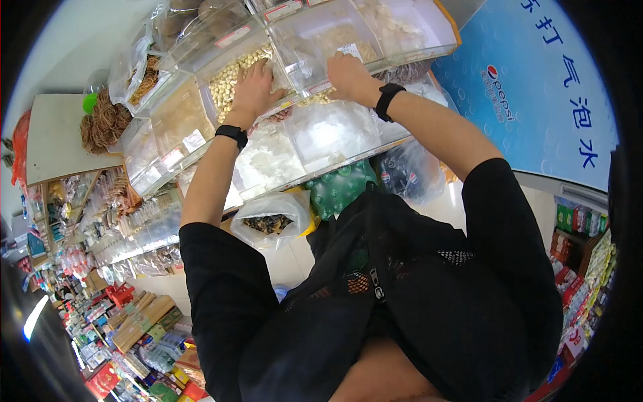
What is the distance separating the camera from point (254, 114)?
15.09 inches

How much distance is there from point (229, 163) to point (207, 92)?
0.30 m

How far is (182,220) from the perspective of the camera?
0.28 metres

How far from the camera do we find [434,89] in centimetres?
54.4

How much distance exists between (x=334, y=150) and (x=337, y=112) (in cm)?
14.1

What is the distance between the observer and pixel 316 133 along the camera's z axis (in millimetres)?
741

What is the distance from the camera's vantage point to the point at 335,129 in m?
0.72

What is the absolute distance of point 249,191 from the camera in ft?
2.64

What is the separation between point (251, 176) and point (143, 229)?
0.88 metres

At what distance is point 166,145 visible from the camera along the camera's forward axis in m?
0.50

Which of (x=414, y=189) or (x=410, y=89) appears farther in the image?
(x=414, y=189)

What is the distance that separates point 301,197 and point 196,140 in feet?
1.68

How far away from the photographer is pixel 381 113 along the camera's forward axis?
0.975ft

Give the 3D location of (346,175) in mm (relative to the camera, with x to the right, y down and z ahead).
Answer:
(158, -94, 873)

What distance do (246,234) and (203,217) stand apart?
599 mm

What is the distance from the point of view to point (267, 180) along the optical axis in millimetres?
778

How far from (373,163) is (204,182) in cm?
80.0

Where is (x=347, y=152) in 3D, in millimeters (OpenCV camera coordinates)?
(142, -172, 763)

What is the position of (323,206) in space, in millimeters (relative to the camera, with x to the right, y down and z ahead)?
(61, 38, 918)
